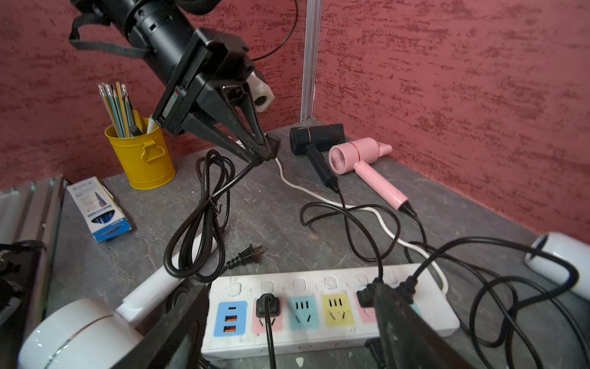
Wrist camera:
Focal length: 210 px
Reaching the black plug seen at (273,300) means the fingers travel 1 in to the left, 5 in down and 4 in forward.
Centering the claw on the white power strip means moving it 1 in to the right and 6 in down.
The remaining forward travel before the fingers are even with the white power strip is 3 in.
